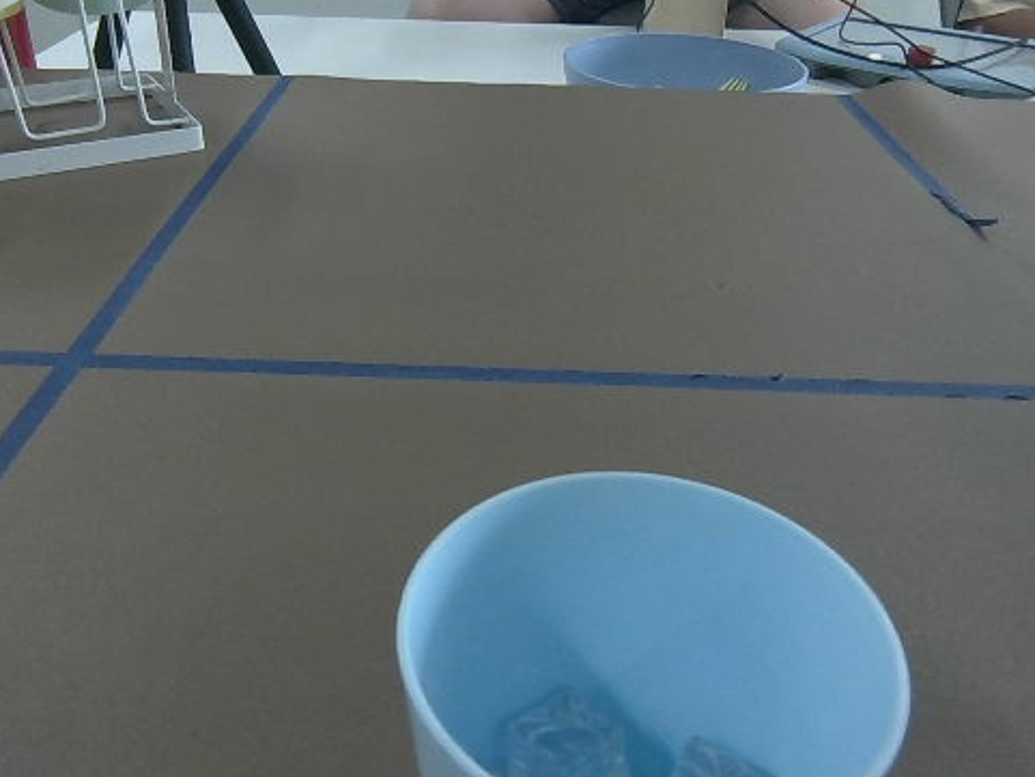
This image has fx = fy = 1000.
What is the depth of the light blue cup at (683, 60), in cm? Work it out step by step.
Physical size ~ 19.5 cm
Edge pixels: (564, 57), (803, 65)
Apparent size = sqrt((803 - 564)**2 + (65 - 57)**2) = 239 px
Depth = focal length * physical size / apparent size = 1000 * 19.5 / 239 = 81.6 cm
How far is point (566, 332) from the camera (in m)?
0.41
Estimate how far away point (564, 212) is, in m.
0.52
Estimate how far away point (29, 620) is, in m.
0.27
